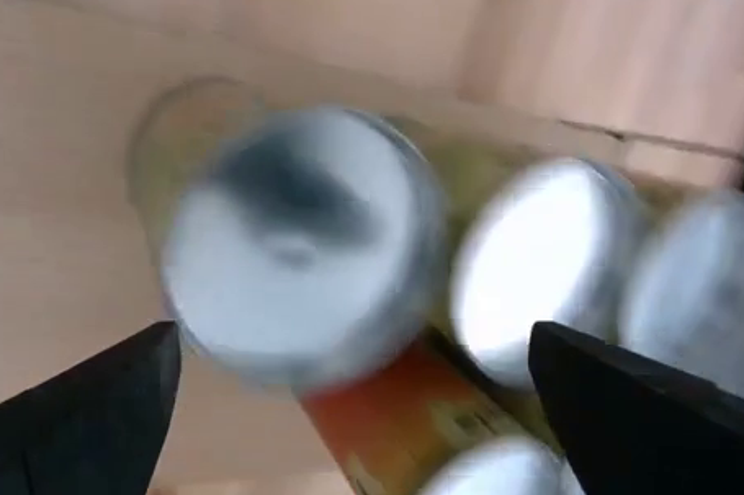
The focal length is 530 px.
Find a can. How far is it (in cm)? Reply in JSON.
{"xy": [551, 240], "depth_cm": 15.4}
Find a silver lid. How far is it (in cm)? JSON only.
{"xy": [301, 257], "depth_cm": 12.2}
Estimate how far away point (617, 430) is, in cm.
8.1
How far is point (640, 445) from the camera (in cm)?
7.7
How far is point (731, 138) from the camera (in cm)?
38.6
